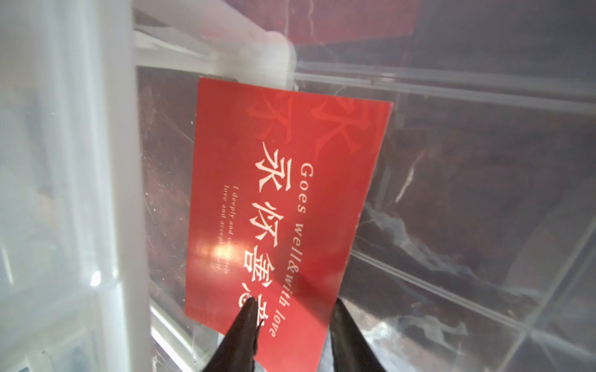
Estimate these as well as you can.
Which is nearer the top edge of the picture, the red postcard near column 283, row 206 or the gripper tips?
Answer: the red postcard near column 283, row 206
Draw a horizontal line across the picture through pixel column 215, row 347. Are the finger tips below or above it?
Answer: above
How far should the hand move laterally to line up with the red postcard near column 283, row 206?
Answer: 0.004 metres left
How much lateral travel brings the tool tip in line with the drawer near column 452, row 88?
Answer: 0.053 metres right
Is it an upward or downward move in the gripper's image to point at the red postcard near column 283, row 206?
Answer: up
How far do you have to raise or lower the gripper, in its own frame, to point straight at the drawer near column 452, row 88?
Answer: 0.084 metres up
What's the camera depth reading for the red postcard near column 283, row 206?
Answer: roughly 0.091 metres
